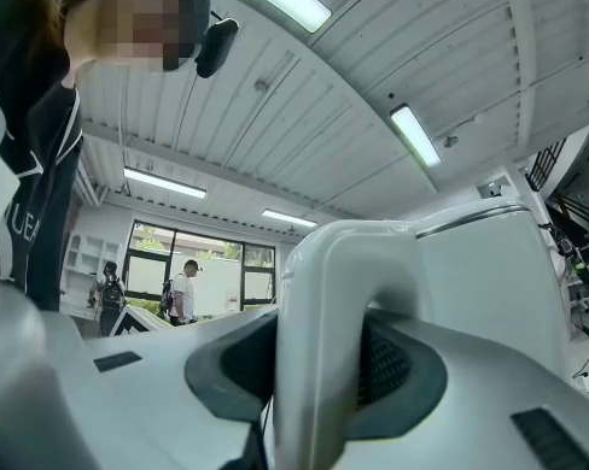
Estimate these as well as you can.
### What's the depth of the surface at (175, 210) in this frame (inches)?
~146.0 inches

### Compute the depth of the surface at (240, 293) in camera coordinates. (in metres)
~4.459 metres

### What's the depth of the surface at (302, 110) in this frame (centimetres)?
~168.1 centimetres

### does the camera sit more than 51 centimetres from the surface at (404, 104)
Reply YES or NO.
YES

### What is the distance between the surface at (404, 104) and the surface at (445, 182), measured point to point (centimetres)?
~255.1 centimetres

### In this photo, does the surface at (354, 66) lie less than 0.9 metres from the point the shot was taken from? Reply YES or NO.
NO

